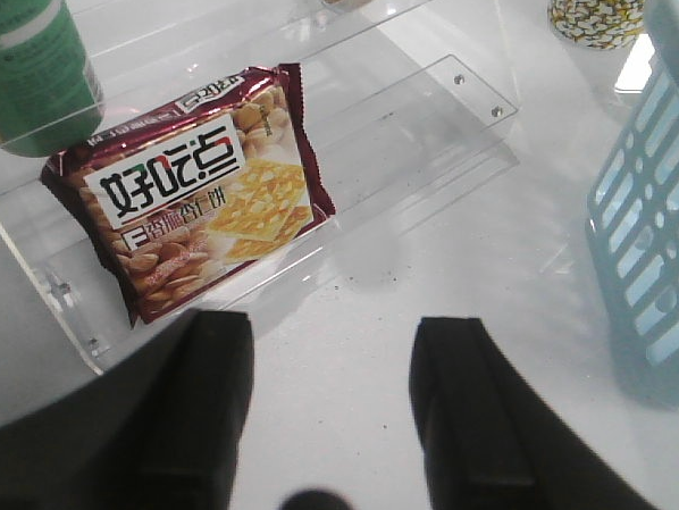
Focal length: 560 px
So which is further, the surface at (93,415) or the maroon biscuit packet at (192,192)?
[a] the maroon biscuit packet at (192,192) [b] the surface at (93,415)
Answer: [a] the maroon biscuit packet at (192,192)
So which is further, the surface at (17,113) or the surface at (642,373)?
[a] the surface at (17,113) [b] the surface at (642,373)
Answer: [b] the surface at (642,373)
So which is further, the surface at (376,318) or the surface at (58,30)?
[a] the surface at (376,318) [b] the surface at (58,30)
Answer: [a] the surface at (376,318)
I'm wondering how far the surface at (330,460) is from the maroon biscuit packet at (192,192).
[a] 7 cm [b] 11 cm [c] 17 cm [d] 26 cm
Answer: [c] 17 cm
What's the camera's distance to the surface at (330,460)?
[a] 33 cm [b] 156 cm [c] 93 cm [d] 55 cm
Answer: [a] 33 cm
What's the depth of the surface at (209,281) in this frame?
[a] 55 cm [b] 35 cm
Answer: [b] 35 cm
